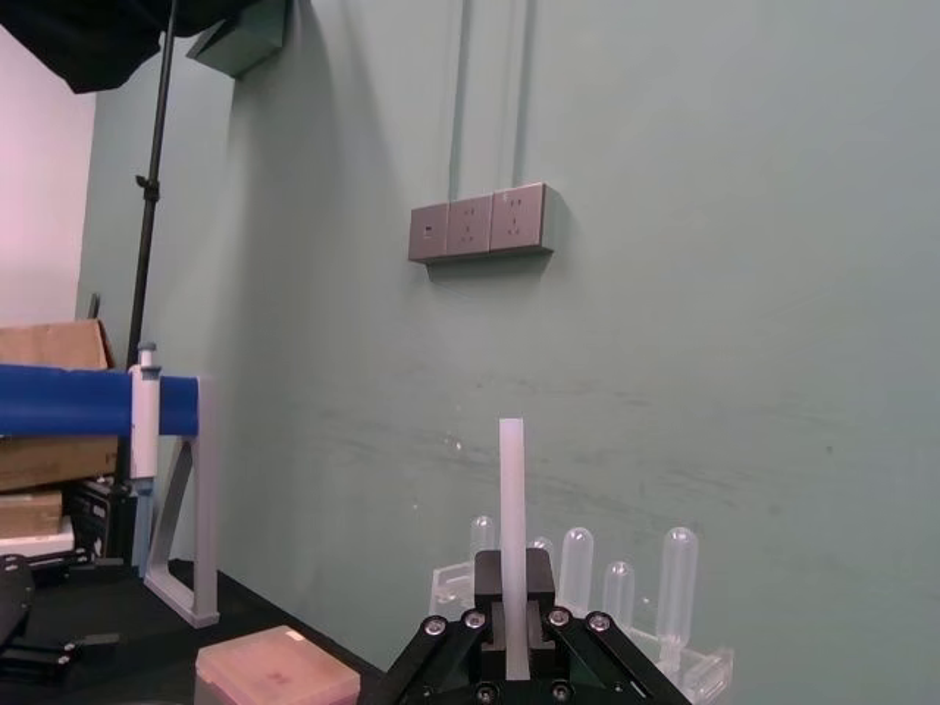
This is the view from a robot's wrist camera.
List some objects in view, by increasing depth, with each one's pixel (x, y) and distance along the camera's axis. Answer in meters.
- clear test tube rack: [705, 679]; 0.239 m
- clear test tube: [679, 557]; 0.253 m
- clear test tube: [619, 576]; 0.261 m
- clear test tube: [573, 594]; 0.277 m
- clear test tube: [482, 529]; 0.329 m
- black cloth: [154, 660]; 0.549 m
- pink power outlet: [517, 213]; 0.808 m
- pink power outlet: [469, 221]; 0.869 m
- pink power outlet: [429, 223]; 0.925 m
- black cloth: [91, 44]; 1.056 m
- cardboard box: [40, 513]; 1.529 m
- cardboard box: [25, 463]; 1.589 m

